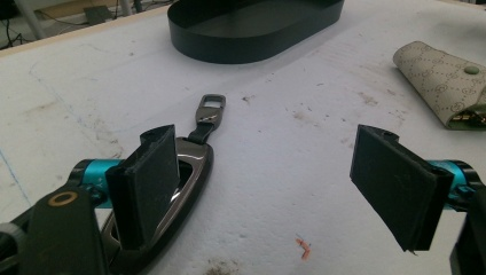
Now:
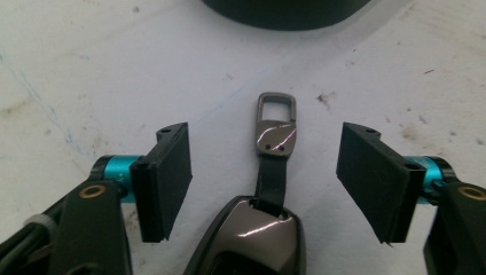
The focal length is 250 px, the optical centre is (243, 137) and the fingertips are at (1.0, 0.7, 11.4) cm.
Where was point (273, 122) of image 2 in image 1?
[208, 107]
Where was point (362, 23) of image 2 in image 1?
[282, 59]
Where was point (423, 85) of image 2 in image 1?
[314, 91]
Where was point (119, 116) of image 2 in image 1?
[113, 109]
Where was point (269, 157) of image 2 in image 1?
[203, 124]
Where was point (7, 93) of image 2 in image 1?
[42, 98]
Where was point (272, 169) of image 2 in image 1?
[202, 128]
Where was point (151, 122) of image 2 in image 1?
[133, 112]
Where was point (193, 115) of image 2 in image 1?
[160, 107]
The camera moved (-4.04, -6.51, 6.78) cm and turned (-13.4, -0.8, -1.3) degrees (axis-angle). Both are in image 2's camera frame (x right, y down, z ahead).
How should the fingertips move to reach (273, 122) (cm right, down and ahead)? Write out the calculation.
In image 1: (208, 107)
Lens distortion: small
Without the rotation = (208, 107) rotated by (13.4, 0.8, 1.3) degrees = (211, 44)
Parallax in y = 44 - 122 = -78 px
Pixels from centre = 44 - 137 = -93 px
Depth = (focal length * move down - pixels from centre * move ahead) / parallax = (250 * (-6.51) - (-93) * 6.78) / (-78) = (-1627.5 - (-630.54)) / (-78) = -996.96 / (-78) = 12.8 cm
Right of the camera = (x - centre x) * depth / focal length = (273 - 243) * 12.8 / 250 = 1.5 cm
Down from the camera = (y - centre y) * depth / focal length = (122 - 137) * 12.8 / 250 = -0.8 cm
Offset = (right, down, depth) - fingertips = (1.5, -0.8, 12.8) - (1.0, 0.7, 11.4) = (0.5, -1.5, 1.4) cm
Would the fingertips close on that exact spot? no
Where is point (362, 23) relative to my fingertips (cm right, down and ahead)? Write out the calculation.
In image 1: (282, 59)
Lens distortion: small
Without the rotation = (282, 59) rotated by (13.4, 0.8, 1.3) degrees = (293, -11)
Parallax in x = 293 - 362 = -69 px
Pixels from centre = 293 - 243 = 50 px
Depth = (focal length * move right - pixels from centre * move ahead) / parallax = (250 * (-4.04) - 50 * 6.78) / (-69) = (-1010 - 339) / (-69) = -1349 / (-69) = 19.6 cm
Right of the camera ≈ 9.5 cm
Down from the camera ≈ -9.1 cm
Offset = (right, down, depth) - fingertips = (9.5, -9.1, 19.6) - (1.0, 0.7, 11.4) = (8.5, -9.8, 8.2) cm
Would the fingertips close on that exact spot? no
